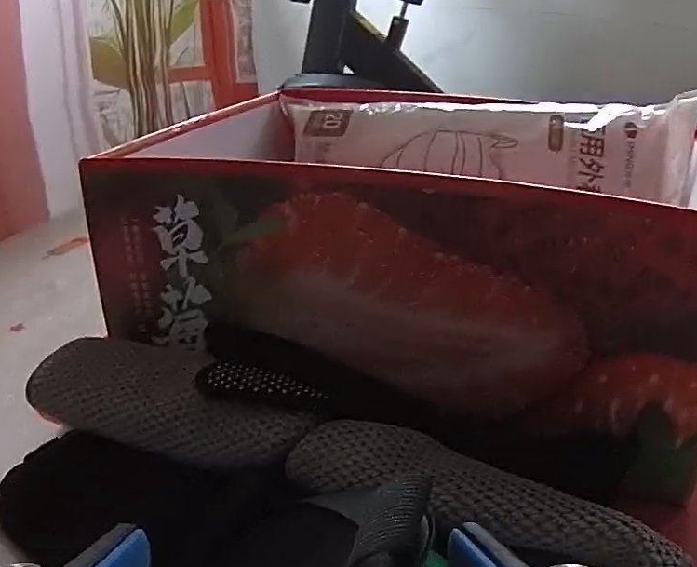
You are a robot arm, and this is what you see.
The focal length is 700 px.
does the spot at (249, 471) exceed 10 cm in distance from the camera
Yep.
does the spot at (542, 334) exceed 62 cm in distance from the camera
Nope.
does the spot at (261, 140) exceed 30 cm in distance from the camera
Yep.
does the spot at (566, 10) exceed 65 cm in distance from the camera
Yep.
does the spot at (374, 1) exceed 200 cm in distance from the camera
Nope.
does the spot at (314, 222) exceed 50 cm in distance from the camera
Nope.
